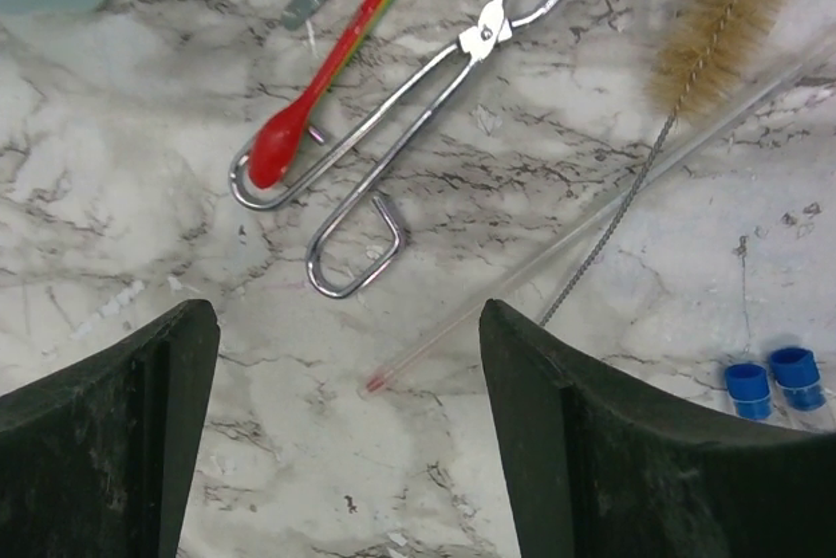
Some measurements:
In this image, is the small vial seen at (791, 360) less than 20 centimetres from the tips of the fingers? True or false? true
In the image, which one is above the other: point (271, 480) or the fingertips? the fingertips
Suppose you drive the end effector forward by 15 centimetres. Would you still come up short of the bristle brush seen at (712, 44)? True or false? false
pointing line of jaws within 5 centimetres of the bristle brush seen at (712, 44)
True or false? false
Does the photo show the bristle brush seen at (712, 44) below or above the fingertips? above
